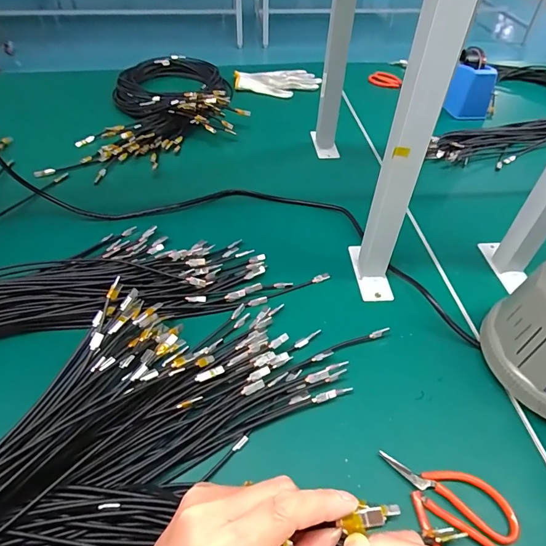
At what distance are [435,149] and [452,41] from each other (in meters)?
0.454

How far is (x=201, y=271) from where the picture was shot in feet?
1.653

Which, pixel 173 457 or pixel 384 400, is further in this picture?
pixel 384 400

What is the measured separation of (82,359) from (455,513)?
0.352m

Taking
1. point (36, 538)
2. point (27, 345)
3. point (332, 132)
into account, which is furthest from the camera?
point (332, 132)

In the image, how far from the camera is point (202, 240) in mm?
558

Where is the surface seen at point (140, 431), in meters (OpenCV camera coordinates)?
(-0.121, 0.144, 0.365)

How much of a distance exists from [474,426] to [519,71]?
1.045 m

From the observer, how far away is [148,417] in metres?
0.370

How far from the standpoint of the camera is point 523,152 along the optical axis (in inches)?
29.96

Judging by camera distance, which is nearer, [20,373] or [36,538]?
[36,538]

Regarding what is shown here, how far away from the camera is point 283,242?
569mm

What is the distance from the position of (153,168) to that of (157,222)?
0.142m

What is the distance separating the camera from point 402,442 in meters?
0.377

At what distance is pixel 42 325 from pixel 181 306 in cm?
15.8

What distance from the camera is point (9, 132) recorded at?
782 mm

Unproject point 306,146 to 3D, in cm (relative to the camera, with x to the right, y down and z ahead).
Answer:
(6.3, -24.1, 76.6)

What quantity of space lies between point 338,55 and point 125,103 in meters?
0.479

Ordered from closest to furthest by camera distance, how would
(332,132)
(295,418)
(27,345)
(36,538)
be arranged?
(36,538)
(295,418)
(27,345)
(332,132)

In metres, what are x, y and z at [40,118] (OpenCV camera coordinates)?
(-0.479, -0.318, 0.827)

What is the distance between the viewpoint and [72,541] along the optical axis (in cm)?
31.3

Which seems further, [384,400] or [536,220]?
[536,220]

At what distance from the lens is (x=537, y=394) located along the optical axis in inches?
15.18
